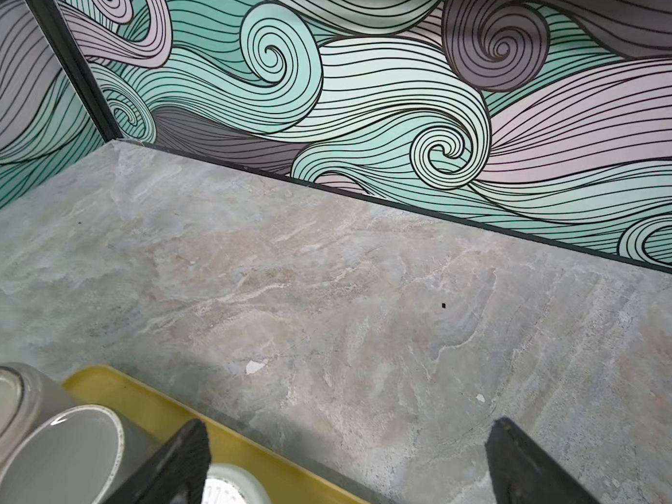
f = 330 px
the surface at x=606, y=394 camera depth: 337 mm
dist the surface at x=591, y=154 to the surface at x=547, y=267: 149 mm
the surface at x=665, y=401 or the surface at x=591, y=154 farther away: the surface at x=591, y=154
viewer distance to the surface at x=547, y=267: 451 mm
the surface at x=540, y=242 depth from viewpoint: 518 mm
which farther the surface at x=67, y=475 vs the surface at x=626, y=382: the surface at x=626, y=382
